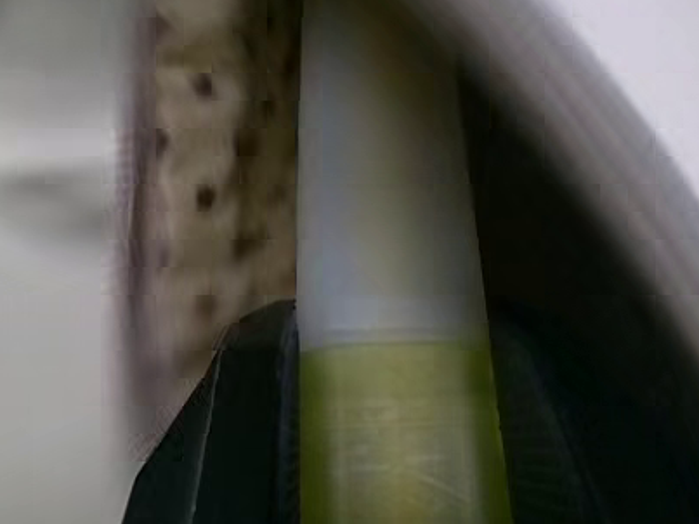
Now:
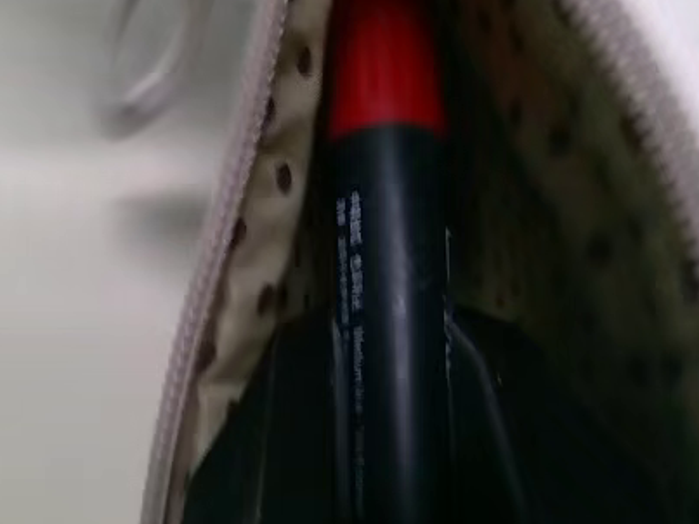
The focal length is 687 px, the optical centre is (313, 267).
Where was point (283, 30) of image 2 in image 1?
moved
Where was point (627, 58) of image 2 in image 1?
moved
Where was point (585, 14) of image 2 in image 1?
moved
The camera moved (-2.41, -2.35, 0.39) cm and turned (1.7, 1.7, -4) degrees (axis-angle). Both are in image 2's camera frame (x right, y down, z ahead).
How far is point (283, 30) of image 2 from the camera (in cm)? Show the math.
Match in image 1: it moved, so can't triangulate
Estimated depth ≈ 8.1 cm
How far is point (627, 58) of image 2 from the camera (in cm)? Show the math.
Match in image 1: it moved, so can't triangulate
Estimated depth ≈ 6.6 cm
